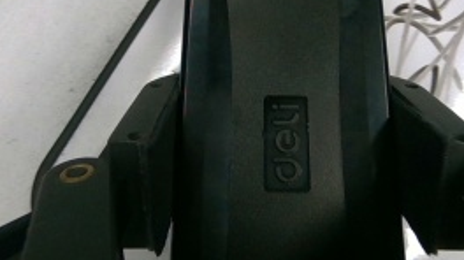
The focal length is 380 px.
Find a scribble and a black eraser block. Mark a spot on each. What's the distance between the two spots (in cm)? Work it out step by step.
Scribble: at (438, 0), depth ≈ 12.4 cm
Black eraser block: at (287, 99), depth ≈ 7.9 cm
Offset in the image plane ≈ 6.2 cm
Depth offset = 12.4 - 7.9 = 4.5 cm
Total distance = sqrt(offset in the image plane^2 + depth offset^2) = sqrt(6.2^2 + 4.5^2) = 7.7 cm
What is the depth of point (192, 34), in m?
0.083
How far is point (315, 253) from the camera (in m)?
0.071
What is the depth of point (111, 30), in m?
0.131
